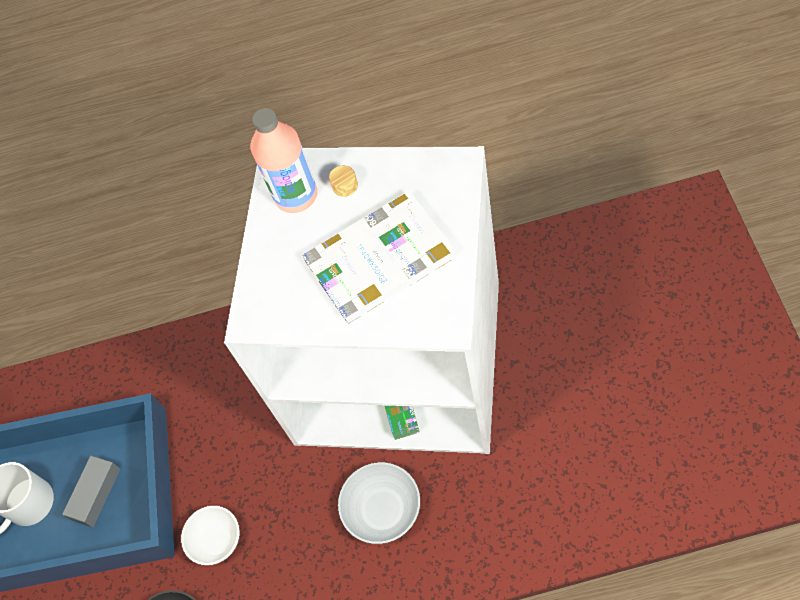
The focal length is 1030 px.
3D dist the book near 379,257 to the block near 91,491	0.7 meters
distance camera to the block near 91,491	1.7 meters
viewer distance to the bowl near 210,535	1.7 meters
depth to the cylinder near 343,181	1.4 meters
